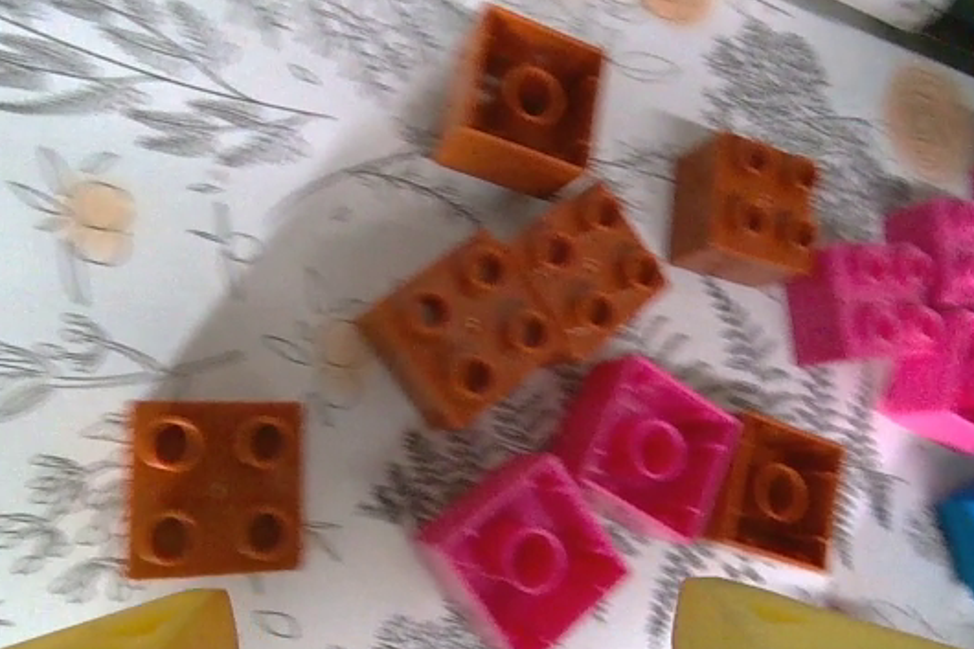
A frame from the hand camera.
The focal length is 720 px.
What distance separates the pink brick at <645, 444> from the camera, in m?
0.162 m.
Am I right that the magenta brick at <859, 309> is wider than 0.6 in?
Yes.
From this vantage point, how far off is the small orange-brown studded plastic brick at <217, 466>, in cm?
12.8 cm.
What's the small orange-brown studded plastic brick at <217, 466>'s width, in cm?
2.9 cm.
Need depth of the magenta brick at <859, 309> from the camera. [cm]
18.8 cm.
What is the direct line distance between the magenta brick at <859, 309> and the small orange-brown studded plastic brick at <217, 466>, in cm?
16.5 cm.
